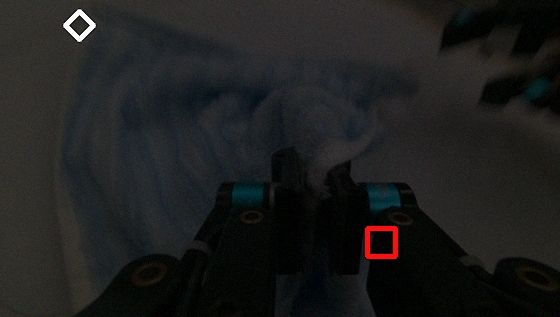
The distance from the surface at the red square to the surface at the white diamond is 26.4 cm.
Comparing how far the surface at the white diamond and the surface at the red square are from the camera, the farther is the surface at the white diamond.
